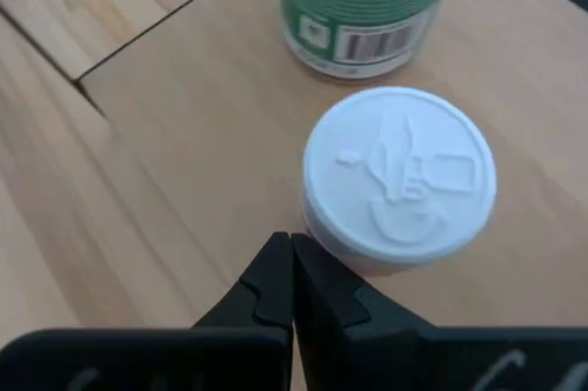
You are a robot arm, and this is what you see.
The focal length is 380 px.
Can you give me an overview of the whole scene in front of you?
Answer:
Your black gripper points in from the bottom of the view towards a round container with a white embossed lid. Behind it is the lower part of a green container with a barcode on its label. Both rest on a light brown wooden surface, with dark seams visible at the upper left.
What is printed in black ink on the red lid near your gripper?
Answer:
The lid is white, with raised shapes rather than black print.
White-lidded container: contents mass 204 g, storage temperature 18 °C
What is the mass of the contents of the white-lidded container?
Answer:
The contents have a mass of 204 g.
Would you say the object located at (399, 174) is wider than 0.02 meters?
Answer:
yes
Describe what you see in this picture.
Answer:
A round container with an embossed white lid sits on a wooden surface just beyond a black gripper, with part of a green container behind it.
